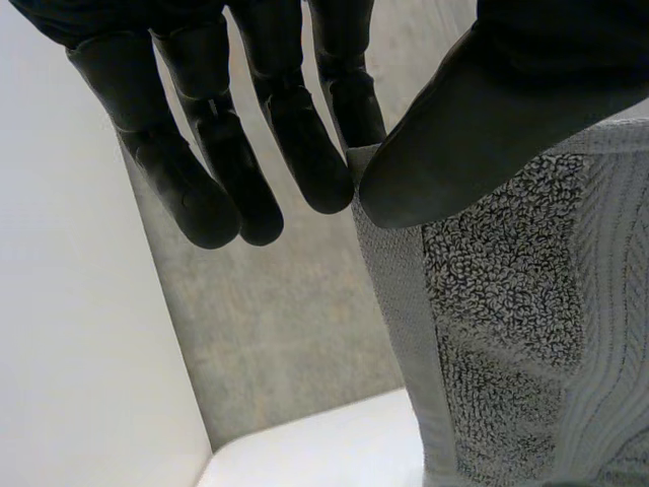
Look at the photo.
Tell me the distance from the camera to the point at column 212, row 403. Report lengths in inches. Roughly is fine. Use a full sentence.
In camera coordinates, the point at column 212, row 403 has a depth of 25 in.

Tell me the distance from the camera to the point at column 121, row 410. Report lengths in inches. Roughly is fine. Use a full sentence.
In camera coordinates, the point at column 121, row 410 has a depth of 17 in.

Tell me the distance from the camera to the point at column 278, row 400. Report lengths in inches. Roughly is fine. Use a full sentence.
In camera coordinates, the point at column 278, row 400 has a depth of 25 in.

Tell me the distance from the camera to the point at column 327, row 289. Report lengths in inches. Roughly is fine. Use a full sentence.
In camera coordinates, the point at column 327, row 289 has a depth of 25 in.

